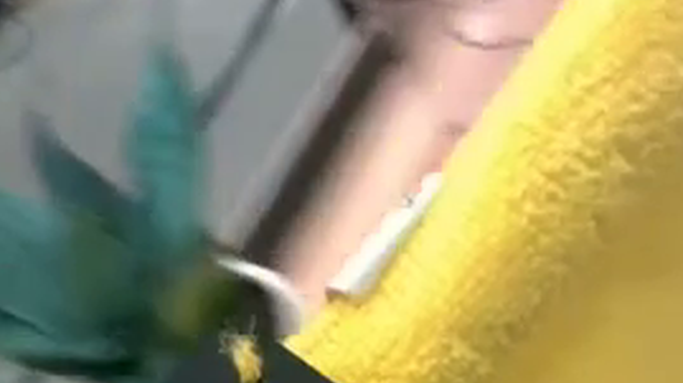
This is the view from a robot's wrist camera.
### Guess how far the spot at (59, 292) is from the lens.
Estimated at 30.2 centimeters.

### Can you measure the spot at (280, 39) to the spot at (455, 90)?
They're about 169.4 centimeters apart.

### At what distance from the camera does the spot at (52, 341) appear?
That's 28.0 centimeters.

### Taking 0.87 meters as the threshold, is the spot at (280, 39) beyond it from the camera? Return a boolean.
True

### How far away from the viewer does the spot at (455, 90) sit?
The depth is 51.1 centimeters.

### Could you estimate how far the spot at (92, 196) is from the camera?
Somewhere near 33.5 centimeters.

